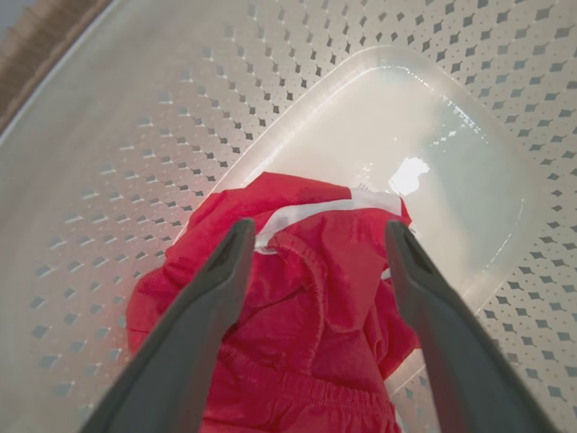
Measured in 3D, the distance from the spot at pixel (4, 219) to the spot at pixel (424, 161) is 21 cm.
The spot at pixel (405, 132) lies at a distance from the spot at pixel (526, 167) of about 8 cm.
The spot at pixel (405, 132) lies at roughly 21 cm from the camera.
